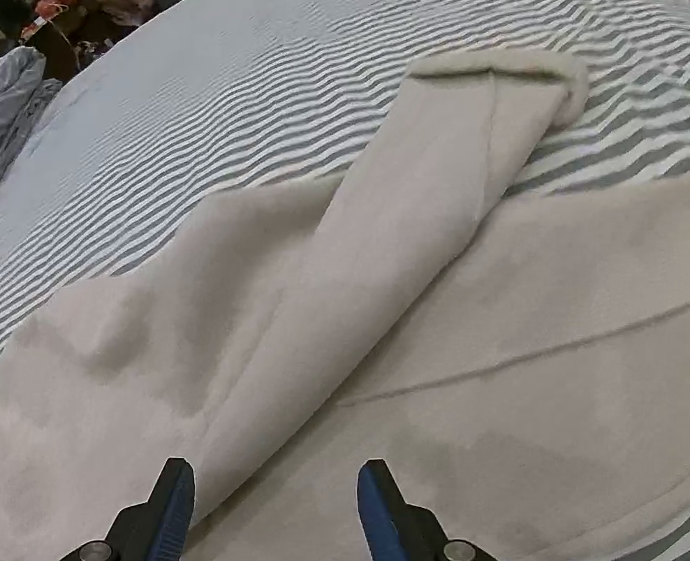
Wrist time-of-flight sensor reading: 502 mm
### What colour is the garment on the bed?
The garment is beige.

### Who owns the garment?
Can't tell from the photo.

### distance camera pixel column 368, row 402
Roughly 20.3 centimeters.

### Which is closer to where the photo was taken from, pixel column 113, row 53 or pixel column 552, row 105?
Pixel column 552, row 105.

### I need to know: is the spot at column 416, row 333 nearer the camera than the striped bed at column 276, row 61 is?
Yes.

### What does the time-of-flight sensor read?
502 mm

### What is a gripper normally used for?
Grasping and holding objects.

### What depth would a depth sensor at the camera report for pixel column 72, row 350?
Roughly 29.7 centimeters.

